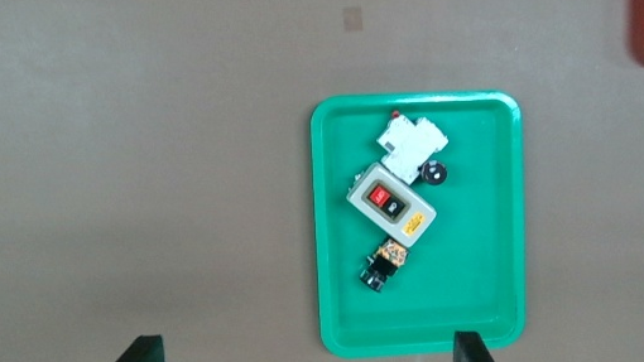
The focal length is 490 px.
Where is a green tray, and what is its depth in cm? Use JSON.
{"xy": [460, 281], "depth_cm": 64.6}
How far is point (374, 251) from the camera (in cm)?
63.7
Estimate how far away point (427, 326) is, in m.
0.65
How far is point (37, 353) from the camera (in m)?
0.63
